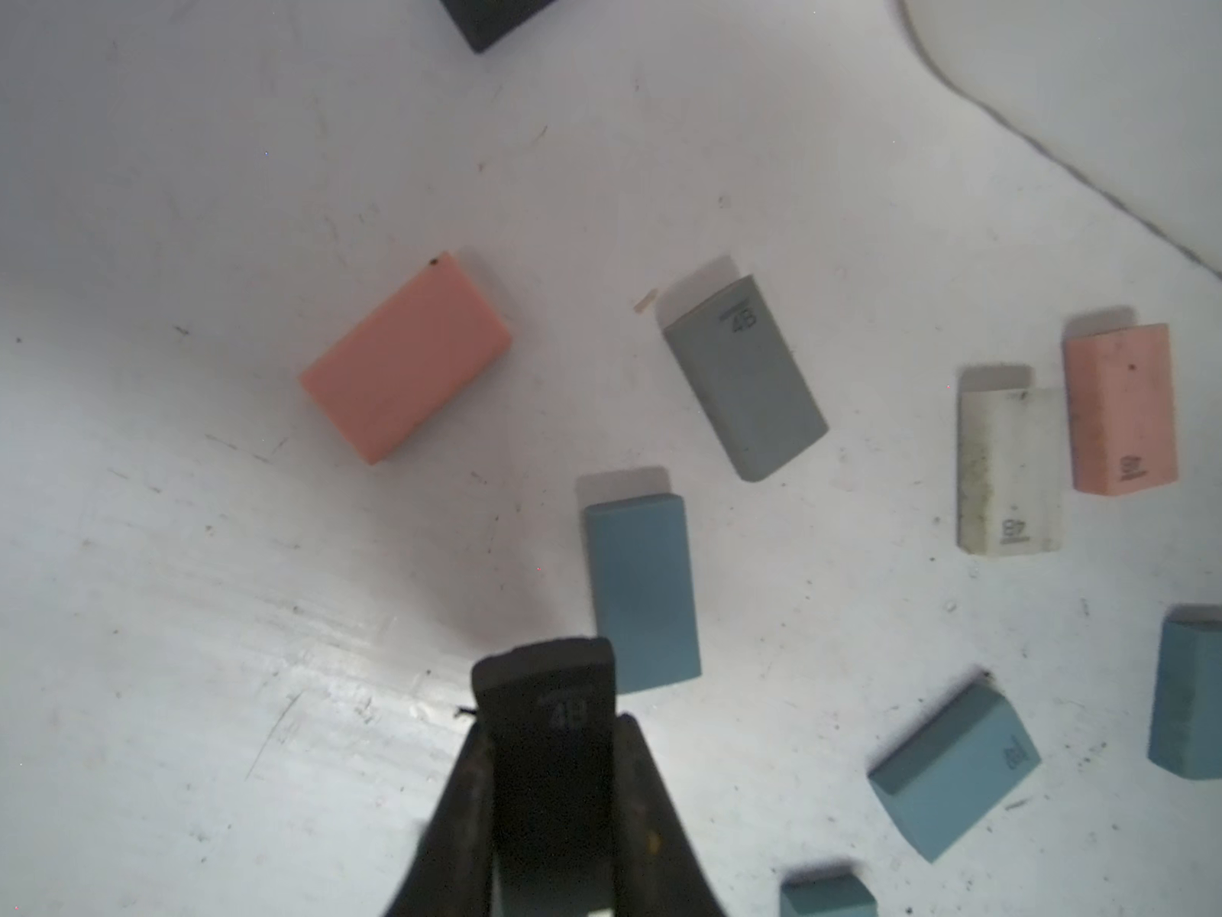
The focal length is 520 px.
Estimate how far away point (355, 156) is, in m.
0.123
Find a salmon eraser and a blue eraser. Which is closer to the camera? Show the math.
Salmon eraser: pixel (386, 377), depth ≈ 11.8 cm
Blue eraser: pixel (941, 781), depth ≈ 14.6 cm
Compare the depths: 11.8 < 14.6
Answer: salmon eraser
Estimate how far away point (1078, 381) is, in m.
0.151
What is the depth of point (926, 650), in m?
0.154
